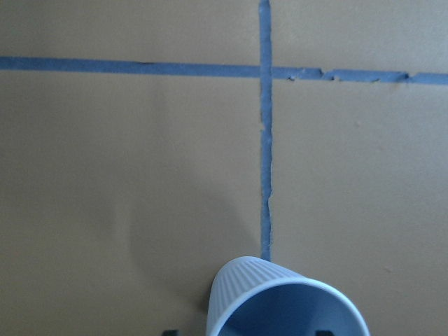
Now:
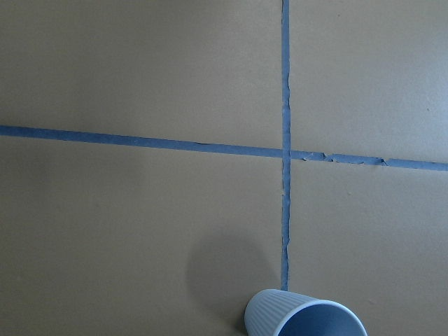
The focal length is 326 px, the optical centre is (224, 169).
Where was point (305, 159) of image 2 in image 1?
[293, 79]
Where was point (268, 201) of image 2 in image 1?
[241, 140]
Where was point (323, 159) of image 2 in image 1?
[320, 77]
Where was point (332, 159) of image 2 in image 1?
[332, 77]
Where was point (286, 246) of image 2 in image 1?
[267, 199]
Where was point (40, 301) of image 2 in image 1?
out of view
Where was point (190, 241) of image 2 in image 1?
[133, 196]
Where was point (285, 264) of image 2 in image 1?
[267, 224]
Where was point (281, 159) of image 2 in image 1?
[258, 80]
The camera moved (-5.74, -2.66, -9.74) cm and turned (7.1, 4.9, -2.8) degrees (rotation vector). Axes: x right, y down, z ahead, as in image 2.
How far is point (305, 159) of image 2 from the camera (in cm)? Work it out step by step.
Same point in image 1: (293, 79)
Lens distortion: small
Without the rotation = (293, 79) rotated by (-7.1, -4.9, 2.8) degrees = (266, 125)
Shift in x = 266 - 305 = -39 px
Pixels from centre = 266 - 224 = 42 px
Depth = (focal length * move right - pixels from centre * move ahead) / shift = (326 * (-5.74) - 42 * (-9.74)) / (-39) = (-1871.24 - (-409.08)) / (-39) = -1462.16 / (-39) = 37.5 cm
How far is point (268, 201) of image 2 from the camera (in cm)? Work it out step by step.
Same point in image 1: (241, 140)
Lens distortion: small
Without the rotation = (241, 140) rotated by (-7.1, -4.9, 2.8) degrees = (213, 181)
Shift in x = 213 - 268 = -55 px
Pixels from centre = 213 - 224 = -11 px
Depth = (focal length * move right - pixels from centre * move ahead) / shift = (326 * (-5.74) - (-11) * (-9.74)) / (-55) = (-1871.24 - 107.14) / (-55) = -1978.38 / (-55) = 36.0 cm
